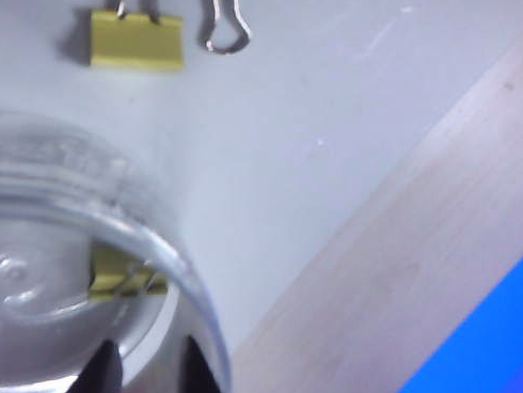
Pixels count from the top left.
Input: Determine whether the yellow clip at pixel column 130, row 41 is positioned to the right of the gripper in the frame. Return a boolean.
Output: false
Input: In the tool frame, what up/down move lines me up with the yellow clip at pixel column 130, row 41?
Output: The gripper should go 1.7 in up.
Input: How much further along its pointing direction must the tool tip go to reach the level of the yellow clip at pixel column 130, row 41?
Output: Still 2.7 in.
